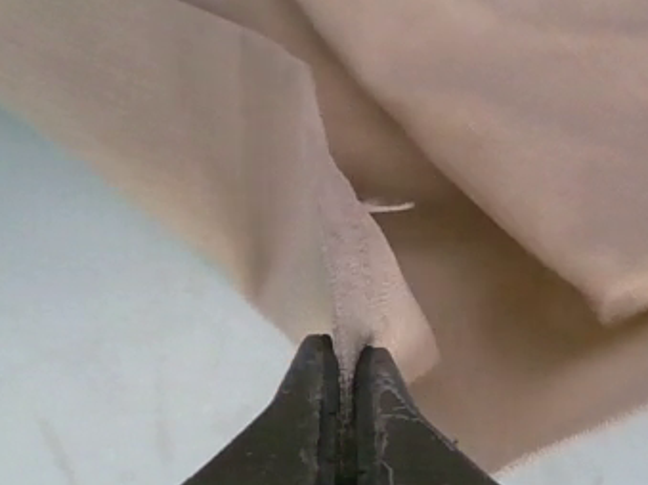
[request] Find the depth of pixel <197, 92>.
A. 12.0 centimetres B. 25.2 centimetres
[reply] B.
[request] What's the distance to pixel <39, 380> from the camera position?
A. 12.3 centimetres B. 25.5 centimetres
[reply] B.
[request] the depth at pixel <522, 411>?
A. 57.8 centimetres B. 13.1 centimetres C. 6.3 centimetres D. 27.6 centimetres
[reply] D.
